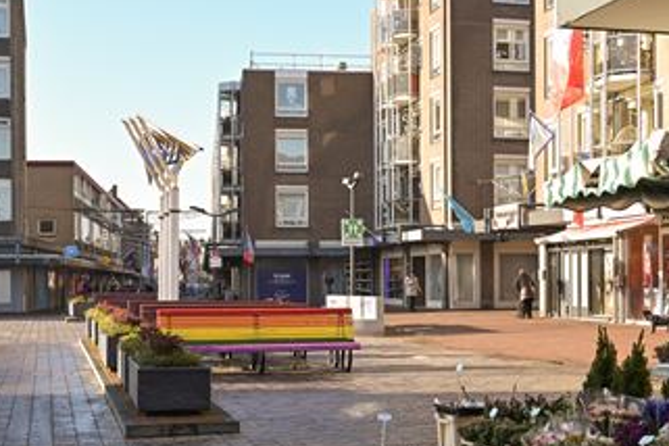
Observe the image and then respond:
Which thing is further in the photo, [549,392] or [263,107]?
[263,107]

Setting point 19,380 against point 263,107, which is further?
point 263,107

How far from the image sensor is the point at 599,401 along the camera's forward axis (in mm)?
10089

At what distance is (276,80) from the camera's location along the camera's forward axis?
7302 centimetres

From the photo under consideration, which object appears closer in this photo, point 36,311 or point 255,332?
point 255,332

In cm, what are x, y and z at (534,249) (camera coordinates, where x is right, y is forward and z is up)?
(882, 5314, -115)

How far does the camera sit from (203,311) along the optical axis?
2048 cm

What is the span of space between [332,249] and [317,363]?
48.8 metres

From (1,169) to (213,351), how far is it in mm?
46625

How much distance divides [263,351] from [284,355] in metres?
3.95

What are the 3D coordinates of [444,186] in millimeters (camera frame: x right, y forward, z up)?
(5130, 56206, 1690)

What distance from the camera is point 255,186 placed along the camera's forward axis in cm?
7227

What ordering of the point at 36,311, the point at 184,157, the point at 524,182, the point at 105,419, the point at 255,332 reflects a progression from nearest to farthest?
the point at 105,419
the point at 255,332
the point at 184,157
the point at 524,182
the point at 36,311

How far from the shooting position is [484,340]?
97.0 feet

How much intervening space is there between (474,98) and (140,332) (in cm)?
4004

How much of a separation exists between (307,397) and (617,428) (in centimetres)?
840

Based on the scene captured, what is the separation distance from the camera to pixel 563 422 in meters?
8.64

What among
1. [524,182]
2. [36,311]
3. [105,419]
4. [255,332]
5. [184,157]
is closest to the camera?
[105,419]

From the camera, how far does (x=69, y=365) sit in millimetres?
23943

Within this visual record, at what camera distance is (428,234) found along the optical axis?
2150 inches

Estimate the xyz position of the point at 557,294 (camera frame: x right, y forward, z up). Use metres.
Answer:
(8.13, 43.83, -2.62)

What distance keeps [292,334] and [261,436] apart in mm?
7765

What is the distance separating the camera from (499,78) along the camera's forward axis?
55662 mm
